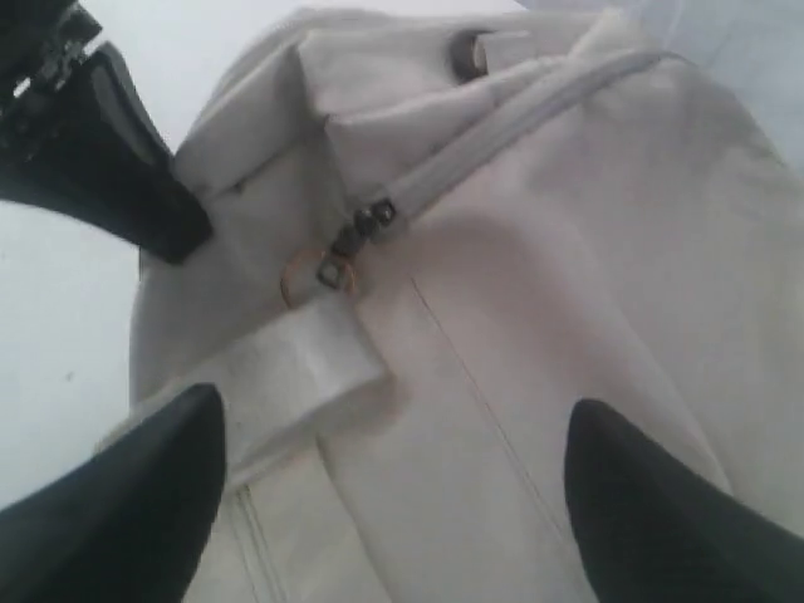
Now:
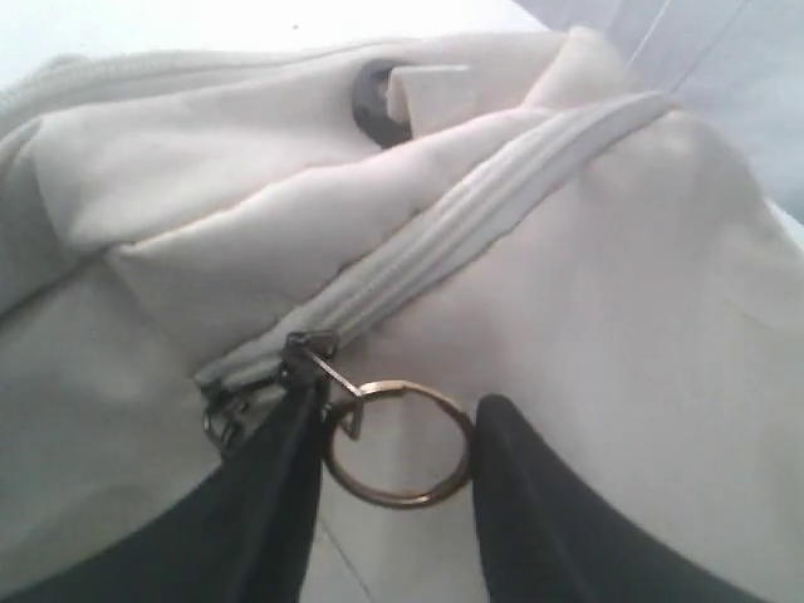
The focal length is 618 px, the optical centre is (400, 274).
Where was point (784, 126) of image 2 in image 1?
out of view
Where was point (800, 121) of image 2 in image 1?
out of view
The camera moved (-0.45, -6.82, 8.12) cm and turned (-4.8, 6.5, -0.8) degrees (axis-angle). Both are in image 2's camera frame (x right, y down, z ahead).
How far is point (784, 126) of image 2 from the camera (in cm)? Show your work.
In image 1: out of view, so can't triangulate
Depth ≈ 52.5 cm
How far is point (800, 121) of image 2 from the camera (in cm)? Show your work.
In image 1: out of view, so can't triangulate
Depth ≈ 51.4 cm
